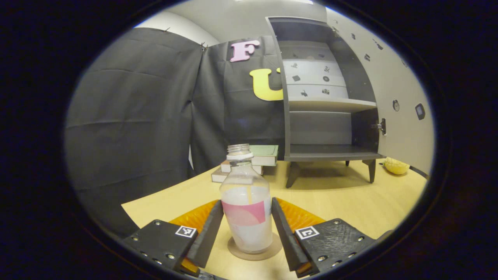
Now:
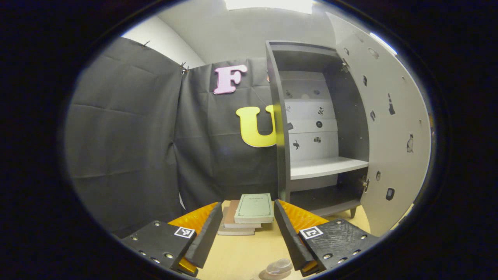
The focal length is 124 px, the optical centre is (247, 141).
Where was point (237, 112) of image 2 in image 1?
[250, 73]
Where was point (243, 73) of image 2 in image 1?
[256, 46]
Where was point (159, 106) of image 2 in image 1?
[180, 72]
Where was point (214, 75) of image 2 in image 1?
[230, 49]
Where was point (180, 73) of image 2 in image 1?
[200, 50]
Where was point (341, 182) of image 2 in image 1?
[356, 140]
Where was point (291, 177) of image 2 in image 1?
[288, 99]
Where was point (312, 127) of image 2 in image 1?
[319, 80]
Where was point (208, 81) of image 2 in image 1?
[225, 53]
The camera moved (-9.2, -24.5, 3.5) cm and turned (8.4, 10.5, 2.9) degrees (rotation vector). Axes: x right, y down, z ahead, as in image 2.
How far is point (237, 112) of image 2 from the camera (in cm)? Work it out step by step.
Same point in image 1: (250, 73)
Lens distortion: too large to triangulate
Depth by eye ≈ 91.8 cm
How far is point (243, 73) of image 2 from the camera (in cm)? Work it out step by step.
Same point in image 1: (256, 46)
Lens distortion: too large to triangulate
Depth by eye ≈ 99.4 cm
